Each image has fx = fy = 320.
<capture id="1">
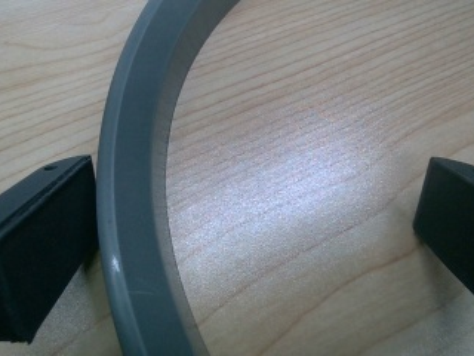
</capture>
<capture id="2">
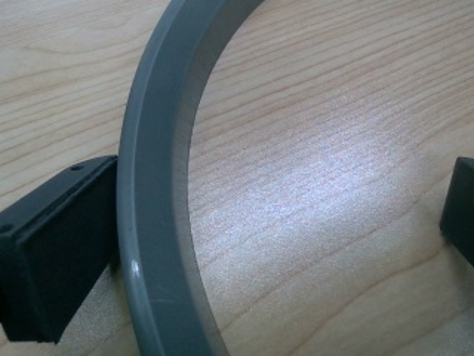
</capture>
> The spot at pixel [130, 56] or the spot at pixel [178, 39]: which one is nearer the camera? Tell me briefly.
Closer: the spot at pixel [178, 39]
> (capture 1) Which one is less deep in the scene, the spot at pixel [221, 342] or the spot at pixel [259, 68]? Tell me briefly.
the spot at pixel [221, 342]
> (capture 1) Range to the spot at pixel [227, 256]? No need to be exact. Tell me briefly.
Depth: 93 mm.
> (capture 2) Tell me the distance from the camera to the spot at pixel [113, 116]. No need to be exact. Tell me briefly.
About 114 mm.
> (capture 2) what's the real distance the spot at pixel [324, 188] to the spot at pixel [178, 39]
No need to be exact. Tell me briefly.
Looks like 62 mm.
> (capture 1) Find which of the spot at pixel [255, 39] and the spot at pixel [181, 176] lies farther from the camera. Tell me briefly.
It would be the spot at pixel [255, 39].
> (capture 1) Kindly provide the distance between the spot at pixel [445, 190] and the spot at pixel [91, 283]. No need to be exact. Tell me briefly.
roughly 95 mm
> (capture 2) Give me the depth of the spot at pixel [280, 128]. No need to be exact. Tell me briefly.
108 mm or so.
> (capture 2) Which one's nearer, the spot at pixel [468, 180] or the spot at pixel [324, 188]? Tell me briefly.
The spot at pixel [468, 180] is closer to the camera.
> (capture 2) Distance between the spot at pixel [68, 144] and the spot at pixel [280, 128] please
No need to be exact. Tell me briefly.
The distance is about 70 mm.
